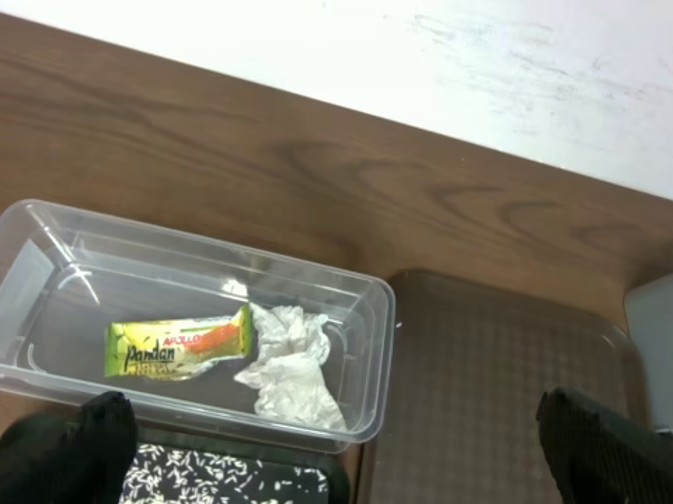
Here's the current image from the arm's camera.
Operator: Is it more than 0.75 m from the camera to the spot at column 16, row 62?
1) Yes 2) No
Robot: 2) No
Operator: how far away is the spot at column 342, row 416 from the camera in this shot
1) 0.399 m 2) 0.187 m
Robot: 1) 0.399 m
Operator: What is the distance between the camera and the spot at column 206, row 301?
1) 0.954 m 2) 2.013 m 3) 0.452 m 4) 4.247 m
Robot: 3) 0.452 m
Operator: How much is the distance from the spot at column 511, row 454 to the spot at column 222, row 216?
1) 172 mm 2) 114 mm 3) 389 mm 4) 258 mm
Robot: 3) 389 mm
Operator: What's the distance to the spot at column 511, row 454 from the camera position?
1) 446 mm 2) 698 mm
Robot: 1) 446 mm
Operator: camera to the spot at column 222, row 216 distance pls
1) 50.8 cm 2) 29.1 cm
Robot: 1) 50.8 cm
